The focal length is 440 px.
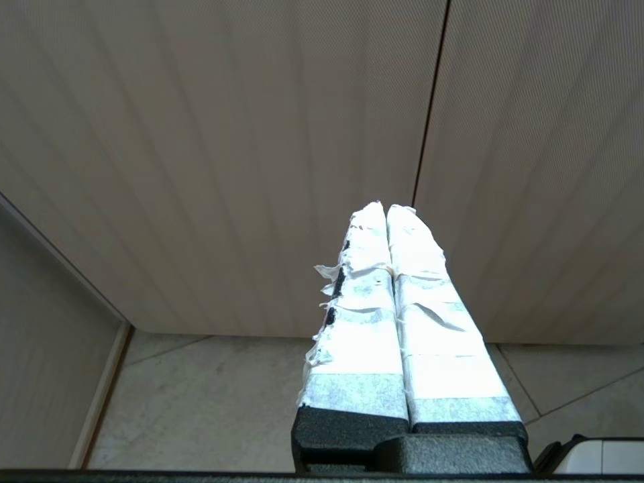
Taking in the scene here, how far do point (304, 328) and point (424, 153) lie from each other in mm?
423

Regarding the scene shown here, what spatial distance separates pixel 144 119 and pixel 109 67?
0.049 m

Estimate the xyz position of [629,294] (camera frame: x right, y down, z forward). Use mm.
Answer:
(419, 72, 563)

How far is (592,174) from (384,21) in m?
0.243

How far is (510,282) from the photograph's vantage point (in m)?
0.555

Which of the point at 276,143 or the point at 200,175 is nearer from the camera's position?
the point at 276,143

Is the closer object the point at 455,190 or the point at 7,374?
the point at 455,190

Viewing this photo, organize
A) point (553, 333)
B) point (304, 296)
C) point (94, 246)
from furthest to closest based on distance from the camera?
point (553, 333)
point (304, 296)
point (94, 246)

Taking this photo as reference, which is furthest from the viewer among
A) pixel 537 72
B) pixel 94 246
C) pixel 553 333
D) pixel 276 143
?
pixel 553 333

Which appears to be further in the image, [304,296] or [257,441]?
[257,441]

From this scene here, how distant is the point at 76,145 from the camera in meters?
0.407

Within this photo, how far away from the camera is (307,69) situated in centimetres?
31.9

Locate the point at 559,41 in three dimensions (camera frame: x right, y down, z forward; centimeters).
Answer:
(16.0, -13.5, 28.4)

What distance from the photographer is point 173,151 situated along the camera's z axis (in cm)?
40.1

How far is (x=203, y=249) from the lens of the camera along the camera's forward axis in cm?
53.6

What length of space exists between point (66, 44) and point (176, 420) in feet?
1.977

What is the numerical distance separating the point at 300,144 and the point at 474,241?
0.762ft

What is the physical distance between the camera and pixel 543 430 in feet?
2.247

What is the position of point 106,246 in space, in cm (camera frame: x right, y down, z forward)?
(-26.1, 0.6, 54.7)

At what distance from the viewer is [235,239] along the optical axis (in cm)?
51.1

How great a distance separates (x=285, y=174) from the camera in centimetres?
41.3

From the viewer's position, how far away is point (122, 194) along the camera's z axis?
1.507 feet

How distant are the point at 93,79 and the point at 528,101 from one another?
334 millimetres
